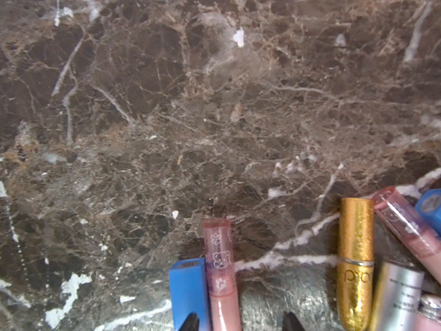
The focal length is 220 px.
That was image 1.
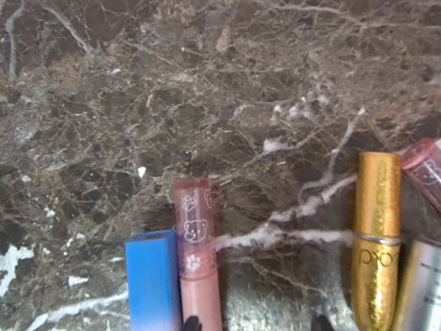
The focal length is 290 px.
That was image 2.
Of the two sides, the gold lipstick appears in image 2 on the right.
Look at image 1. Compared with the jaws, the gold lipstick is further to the right in the image.
